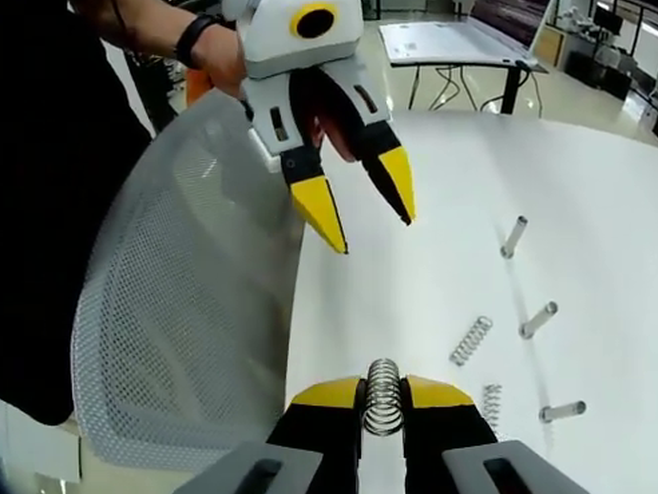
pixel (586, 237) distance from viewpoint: 26.0cm
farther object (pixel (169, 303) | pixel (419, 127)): Pixel (419, 127)
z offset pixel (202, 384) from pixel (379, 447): 5.1cm
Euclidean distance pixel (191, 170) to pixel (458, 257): 32.8cm
